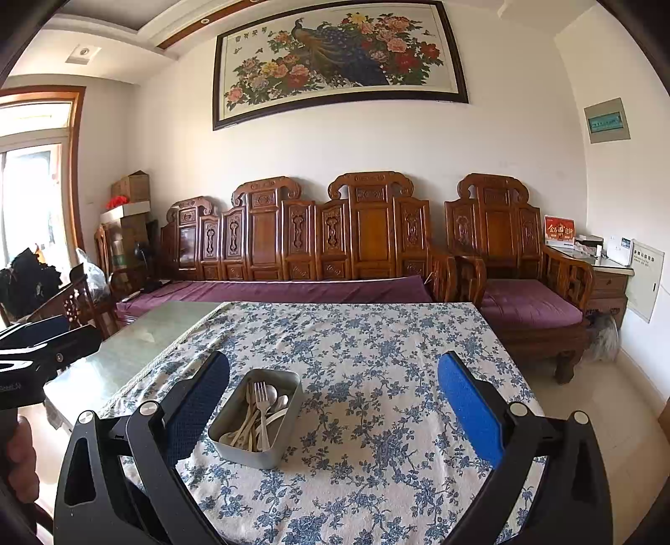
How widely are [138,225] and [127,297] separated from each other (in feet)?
2.154

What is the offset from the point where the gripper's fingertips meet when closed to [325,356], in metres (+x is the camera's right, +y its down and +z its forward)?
(-0.021, 0.149, 0.504)

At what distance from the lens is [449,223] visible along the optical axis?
140.3 centimetres

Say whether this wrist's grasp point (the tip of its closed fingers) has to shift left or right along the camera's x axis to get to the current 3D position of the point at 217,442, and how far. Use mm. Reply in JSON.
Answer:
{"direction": "left", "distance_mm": 181}

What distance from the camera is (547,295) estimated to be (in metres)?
1.009

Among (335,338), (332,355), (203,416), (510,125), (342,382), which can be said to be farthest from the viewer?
(510,125)

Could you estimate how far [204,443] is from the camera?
14.25 inches

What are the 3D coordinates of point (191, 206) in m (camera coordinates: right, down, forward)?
(-1.110, -0.595, 1.736)

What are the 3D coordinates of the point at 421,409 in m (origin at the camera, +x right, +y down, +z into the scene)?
(0.167, 0.241, 0.431)

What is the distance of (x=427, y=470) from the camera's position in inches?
11.84

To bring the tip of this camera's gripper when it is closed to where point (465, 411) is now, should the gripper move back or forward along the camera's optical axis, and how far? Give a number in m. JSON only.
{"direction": "back", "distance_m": 0.049}

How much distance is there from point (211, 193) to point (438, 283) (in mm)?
1670

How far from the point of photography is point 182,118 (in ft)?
5.103

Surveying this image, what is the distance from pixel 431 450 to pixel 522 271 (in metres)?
1.446

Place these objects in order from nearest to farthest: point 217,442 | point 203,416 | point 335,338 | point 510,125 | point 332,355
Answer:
point 203,416 < point 217,442 < point 332,355 < point 335,338 < point 510,125

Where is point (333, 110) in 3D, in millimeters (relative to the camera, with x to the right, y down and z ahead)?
(1, -1106, 1385)

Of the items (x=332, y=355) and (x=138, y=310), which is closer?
(x=332, y=355)

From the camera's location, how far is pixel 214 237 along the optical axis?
173.3cm

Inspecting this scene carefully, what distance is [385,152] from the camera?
142.0cm

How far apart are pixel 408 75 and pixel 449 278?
1336 mm

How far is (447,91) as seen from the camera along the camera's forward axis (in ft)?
3.875

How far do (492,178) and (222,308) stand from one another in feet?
5.378

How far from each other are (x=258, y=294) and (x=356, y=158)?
3.316ft

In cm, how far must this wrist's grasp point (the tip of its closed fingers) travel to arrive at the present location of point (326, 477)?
31.6

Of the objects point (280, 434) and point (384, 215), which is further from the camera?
point (384, 215)

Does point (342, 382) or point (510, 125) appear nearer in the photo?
point (342, 382)

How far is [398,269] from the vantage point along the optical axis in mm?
1489
